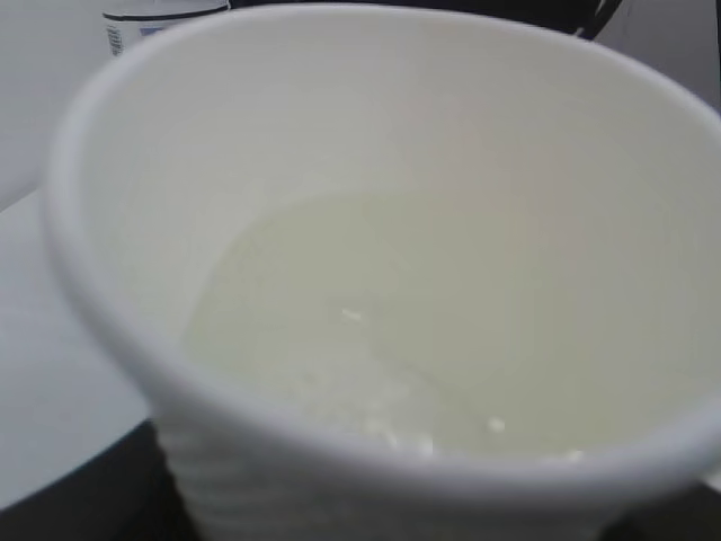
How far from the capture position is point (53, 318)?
38.9 cm

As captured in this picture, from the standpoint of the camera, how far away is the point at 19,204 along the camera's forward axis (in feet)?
1.72

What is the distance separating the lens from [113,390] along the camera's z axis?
0.34m

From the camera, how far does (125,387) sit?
337mm

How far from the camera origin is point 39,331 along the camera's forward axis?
0.38 m

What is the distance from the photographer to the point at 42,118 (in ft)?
1.80

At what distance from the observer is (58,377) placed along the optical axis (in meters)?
0.34

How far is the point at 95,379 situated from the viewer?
1.124 feet

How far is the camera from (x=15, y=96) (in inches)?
20.13
